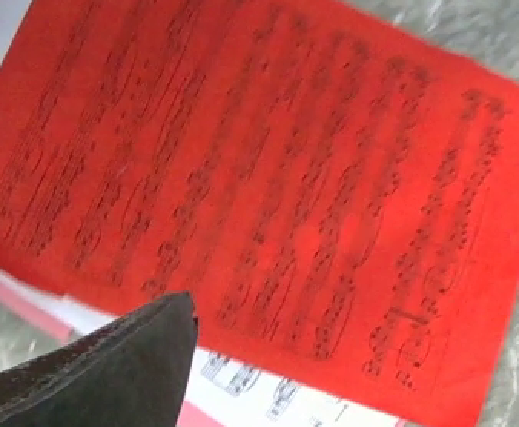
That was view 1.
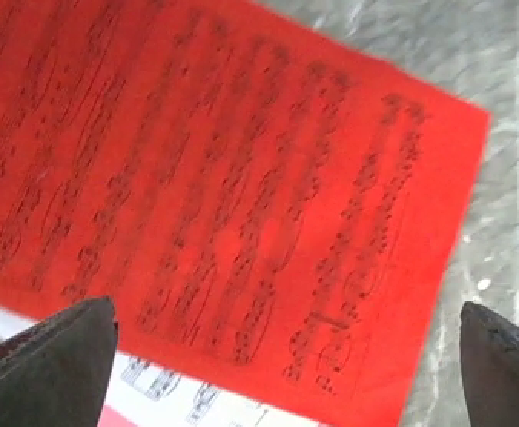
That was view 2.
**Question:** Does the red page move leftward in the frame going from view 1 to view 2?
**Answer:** Yes.

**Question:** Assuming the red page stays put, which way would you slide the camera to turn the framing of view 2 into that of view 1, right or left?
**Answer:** Left.

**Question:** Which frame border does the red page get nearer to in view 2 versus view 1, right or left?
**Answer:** Left.

